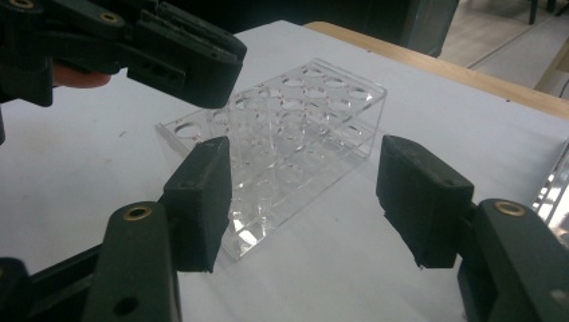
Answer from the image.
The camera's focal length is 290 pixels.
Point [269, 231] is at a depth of 21.4 cm.
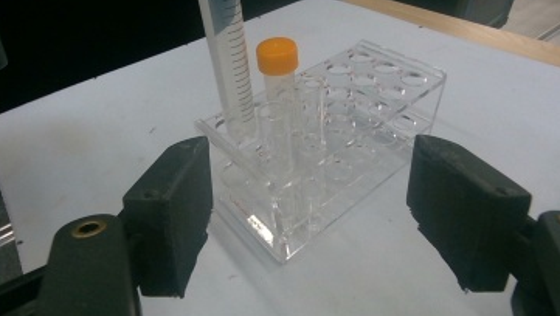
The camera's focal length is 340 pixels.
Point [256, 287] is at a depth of 20.5 cm.
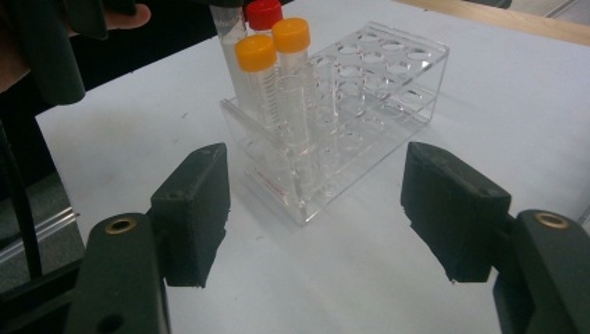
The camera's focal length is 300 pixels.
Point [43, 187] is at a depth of 125.6 cm.
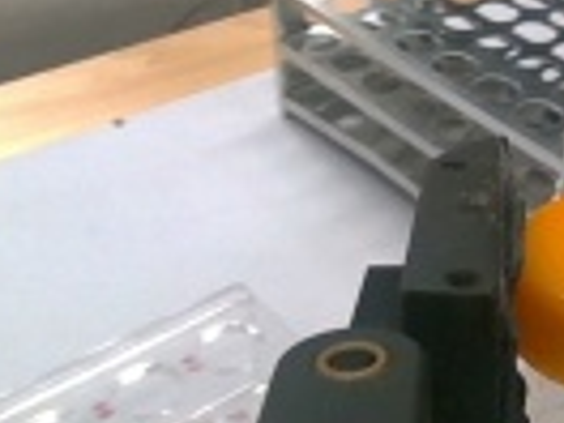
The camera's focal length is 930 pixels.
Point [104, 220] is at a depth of 42.1 cm.
